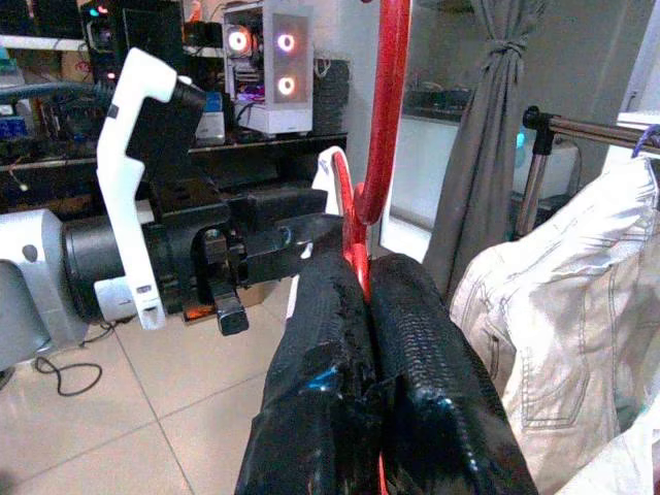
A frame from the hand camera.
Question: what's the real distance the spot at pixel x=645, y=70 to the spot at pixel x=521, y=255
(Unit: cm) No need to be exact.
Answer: Around 100 centimetres.

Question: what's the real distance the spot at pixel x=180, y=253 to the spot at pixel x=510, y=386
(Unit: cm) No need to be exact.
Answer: Around 32 centimetres.

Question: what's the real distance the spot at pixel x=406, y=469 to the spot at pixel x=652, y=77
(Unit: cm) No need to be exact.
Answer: Around 139 centimetres.

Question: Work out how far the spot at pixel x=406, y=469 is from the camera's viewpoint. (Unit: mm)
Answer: Around 59 millimetres.

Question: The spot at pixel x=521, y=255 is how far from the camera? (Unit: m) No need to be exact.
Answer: Around 0.46 metres.

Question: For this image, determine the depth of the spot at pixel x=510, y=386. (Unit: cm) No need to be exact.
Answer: Around 37 centimetres.

